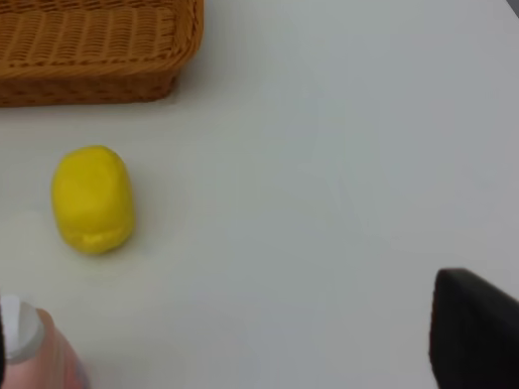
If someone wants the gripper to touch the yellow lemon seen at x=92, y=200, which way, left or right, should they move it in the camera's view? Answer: left
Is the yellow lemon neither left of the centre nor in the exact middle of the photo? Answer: no
